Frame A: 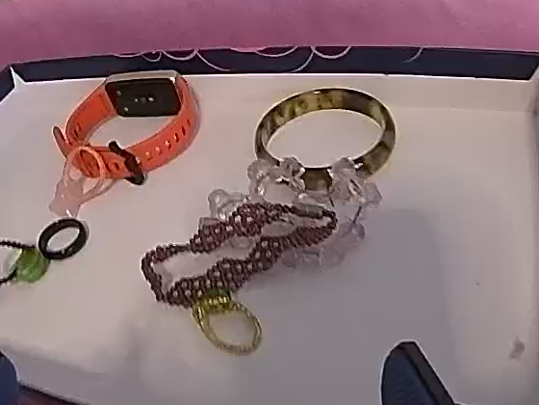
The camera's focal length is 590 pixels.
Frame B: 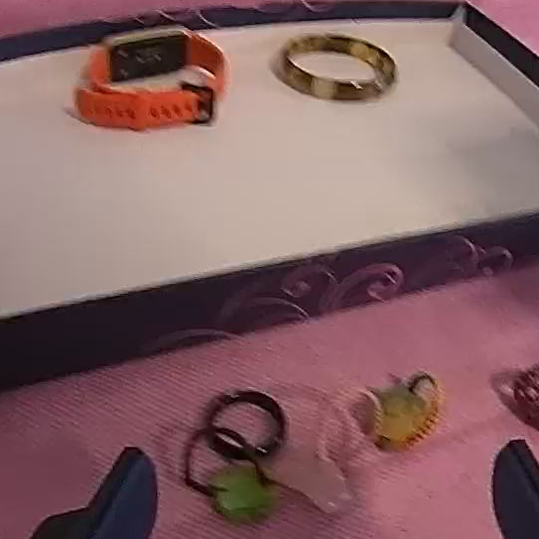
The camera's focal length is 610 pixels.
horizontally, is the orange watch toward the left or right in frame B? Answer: left
